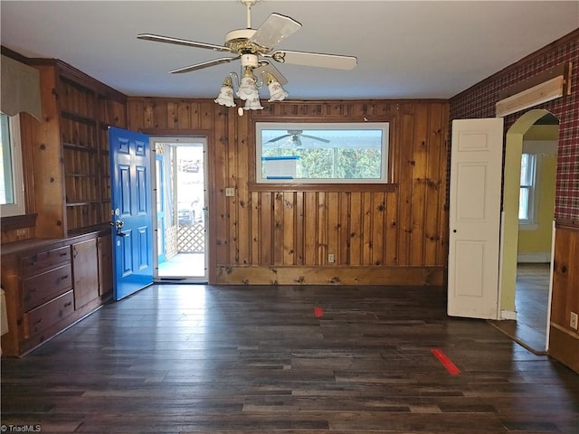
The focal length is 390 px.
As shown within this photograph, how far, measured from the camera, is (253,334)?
3.67 m

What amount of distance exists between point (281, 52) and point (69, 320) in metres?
3.31

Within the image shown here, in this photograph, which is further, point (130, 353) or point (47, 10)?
point (130, 353)

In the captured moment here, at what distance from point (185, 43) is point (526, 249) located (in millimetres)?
7177

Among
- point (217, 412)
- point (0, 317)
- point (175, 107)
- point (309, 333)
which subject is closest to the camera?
point (217, 412)

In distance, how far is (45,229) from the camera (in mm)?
3877

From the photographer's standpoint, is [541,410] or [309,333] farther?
[309,333]

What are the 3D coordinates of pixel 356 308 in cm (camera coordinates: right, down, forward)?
(76, 104, 444)

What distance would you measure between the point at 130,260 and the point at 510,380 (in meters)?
4.19

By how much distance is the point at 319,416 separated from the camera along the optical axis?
2.40m

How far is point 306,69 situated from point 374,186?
7.00 feet

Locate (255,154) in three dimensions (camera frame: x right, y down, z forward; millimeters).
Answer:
(-470, -872, 5434)

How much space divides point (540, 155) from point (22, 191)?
7.77 meters

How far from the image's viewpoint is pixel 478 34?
9.81 ft

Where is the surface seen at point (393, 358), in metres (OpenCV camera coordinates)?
(0.84, 1.14, 3.16)

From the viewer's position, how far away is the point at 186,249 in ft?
26.5

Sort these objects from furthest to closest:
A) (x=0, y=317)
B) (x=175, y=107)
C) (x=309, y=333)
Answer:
(x=175, y=107)
(x=309, y=333)
(x=0, y=317)

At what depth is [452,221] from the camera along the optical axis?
4102mm

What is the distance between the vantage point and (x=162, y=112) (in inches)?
210

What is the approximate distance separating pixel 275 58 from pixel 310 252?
362cm

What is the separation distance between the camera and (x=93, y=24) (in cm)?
283

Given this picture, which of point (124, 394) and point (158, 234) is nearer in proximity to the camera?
point (124, 394)

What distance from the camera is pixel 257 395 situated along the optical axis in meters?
2.62
